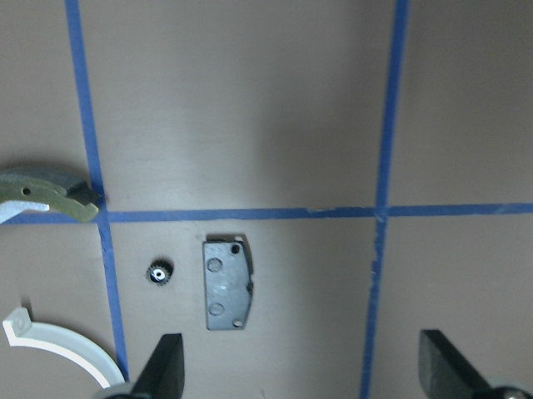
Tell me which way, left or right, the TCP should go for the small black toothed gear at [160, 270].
left
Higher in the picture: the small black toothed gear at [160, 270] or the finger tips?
the small black toothed gear at [160, 270]
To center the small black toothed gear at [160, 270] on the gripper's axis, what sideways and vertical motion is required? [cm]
10.8 left, 2.3 down
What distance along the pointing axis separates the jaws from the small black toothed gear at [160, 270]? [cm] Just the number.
17.8
